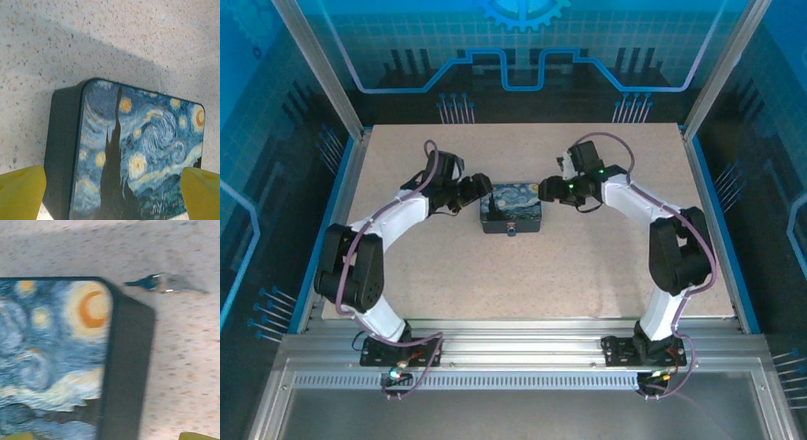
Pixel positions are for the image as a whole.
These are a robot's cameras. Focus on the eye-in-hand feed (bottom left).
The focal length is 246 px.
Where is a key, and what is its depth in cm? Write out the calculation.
Location: (162, 282)
Endpoints: (166, 293), (166, 273)
Size in pixels = 293 - 273 = 20 px
Real size ≈ 1.5 cm
Depth = focal length × real size / size in pixels = 246 × 1.5 / 20 = 18.4 cm
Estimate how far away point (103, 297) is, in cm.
12.8
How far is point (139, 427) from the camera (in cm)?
19.3
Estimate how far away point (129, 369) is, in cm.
15.6
